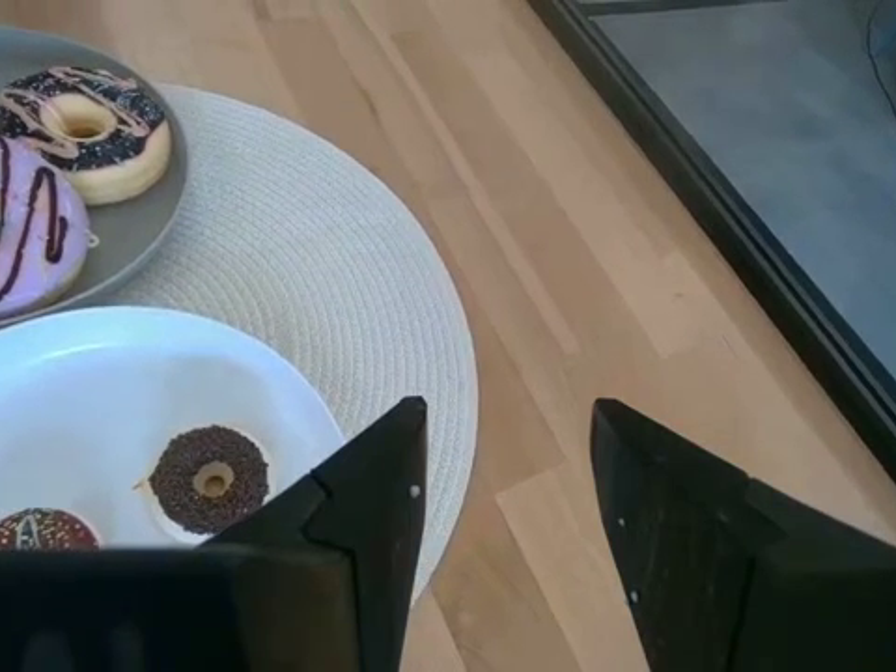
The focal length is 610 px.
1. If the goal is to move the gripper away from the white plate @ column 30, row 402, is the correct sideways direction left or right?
Right.
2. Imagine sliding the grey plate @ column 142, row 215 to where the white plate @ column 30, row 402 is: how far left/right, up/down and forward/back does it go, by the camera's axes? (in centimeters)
2.0 cm left / 9.0 cm down / 5.5 cm back.
